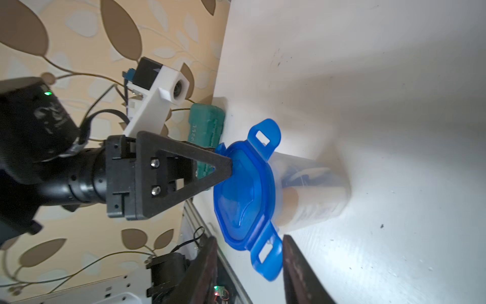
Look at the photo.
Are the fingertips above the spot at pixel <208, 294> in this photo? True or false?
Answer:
True
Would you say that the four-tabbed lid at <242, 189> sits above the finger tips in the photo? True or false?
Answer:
True
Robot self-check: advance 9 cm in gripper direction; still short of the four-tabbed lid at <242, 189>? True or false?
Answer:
False
